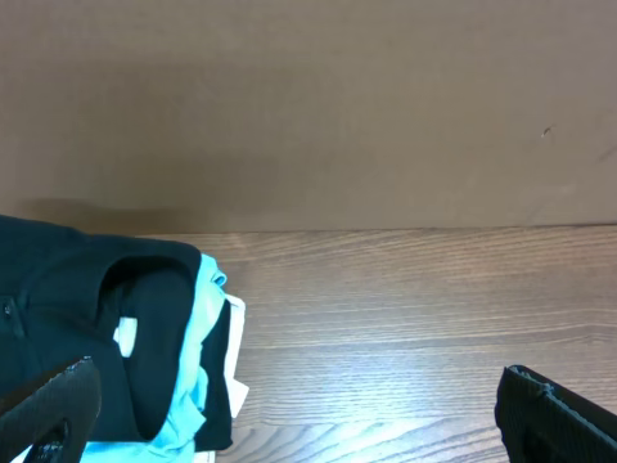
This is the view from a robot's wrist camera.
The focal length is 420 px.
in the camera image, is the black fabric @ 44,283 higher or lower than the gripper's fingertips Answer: higher
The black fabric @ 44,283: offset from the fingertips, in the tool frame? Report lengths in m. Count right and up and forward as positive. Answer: [-0.205, -0.110, 0.208]
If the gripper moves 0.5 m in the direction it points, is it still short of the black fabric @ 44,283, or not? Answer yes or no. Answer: no
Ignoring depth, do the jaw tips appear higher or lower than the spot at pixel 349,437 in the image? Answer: higher
